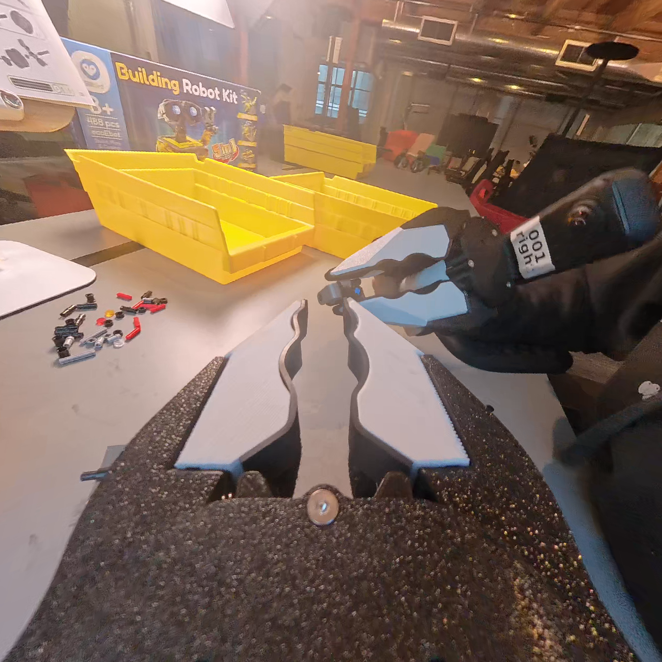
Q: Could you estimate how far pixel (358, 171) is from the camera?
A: 913 millimetres
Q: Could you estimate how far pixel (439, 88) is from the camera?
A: 4891 millimetres
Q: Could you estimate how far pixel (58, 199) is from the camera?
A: 1722 millimetres
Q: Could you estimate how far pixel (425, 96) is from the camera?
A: 4967 millimetres
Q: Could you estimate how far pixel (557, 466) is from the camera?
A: 241 millimetres
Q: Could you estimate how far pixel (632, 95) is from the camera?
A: 4287 millimetres
